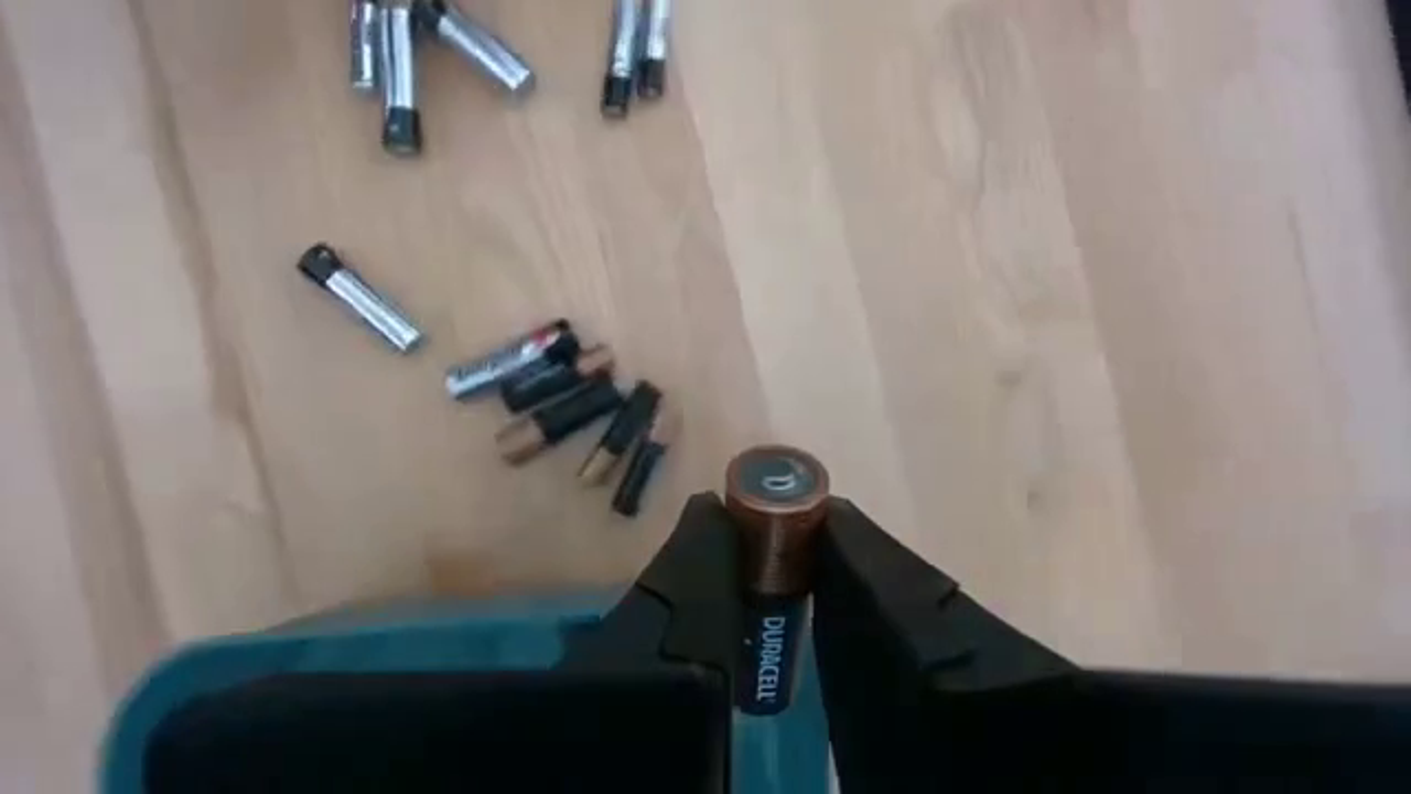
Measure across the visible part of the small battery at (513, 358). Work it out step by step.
Physical size ≈ 4.9 cm
Edge pixels: (445, 384), (573, 337)
Apparent size = sqrt((573 - 445)^2 + (384 - 337)^2) = 136 px
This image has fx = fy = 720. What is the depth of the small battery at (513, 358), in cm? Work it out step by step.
Depth = focal length * physical size / apparent size = 720 * 4.9 / 136 = 25.9 cm
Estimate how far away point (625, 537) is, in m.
0.272
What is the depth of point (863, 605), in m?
0.077
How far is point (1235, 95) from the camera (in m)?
0.293
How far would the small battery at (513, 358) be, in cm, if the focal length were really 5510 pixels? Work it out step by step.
Depth = focal length * physical size / apparent size = 5510 * 4.9 / 136 = 198.5 cm
